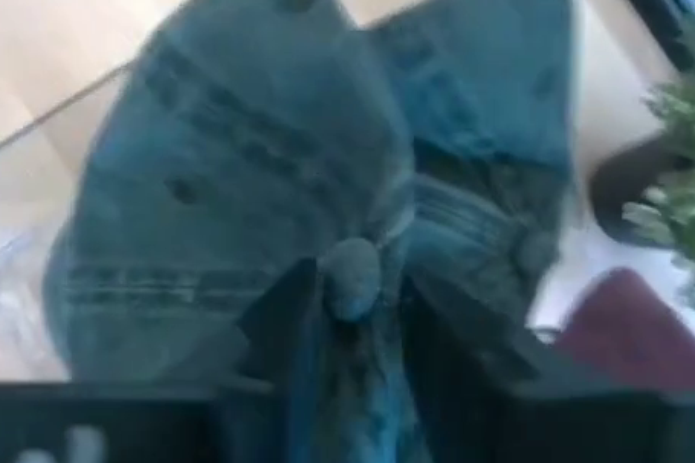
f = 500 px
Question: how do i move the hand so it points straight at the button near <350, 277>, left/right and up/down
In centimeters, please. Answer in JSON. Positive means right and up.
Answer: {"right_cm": -0.4, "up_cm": 0.8}

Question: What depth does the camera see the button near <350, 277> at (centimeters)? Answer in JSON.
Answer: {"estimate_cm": 10.0}

